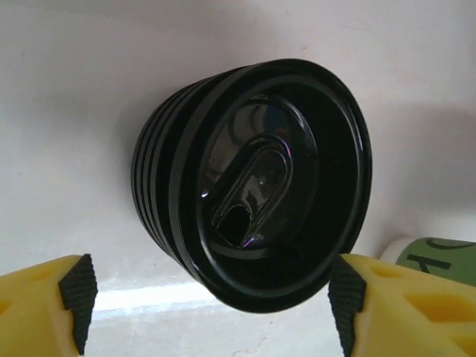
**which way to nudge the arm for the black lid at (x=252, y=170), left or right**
right

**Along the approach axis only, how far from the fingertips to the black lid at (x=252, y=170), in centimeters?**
6.3 cm

